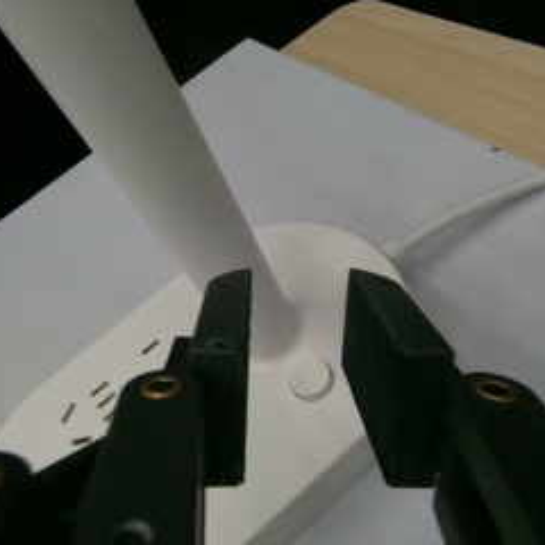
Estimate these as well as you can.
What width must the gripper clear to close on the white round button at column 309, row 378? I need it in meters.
0.014 m
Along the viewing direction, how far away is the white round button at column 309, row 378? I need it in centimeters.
16.3 cm
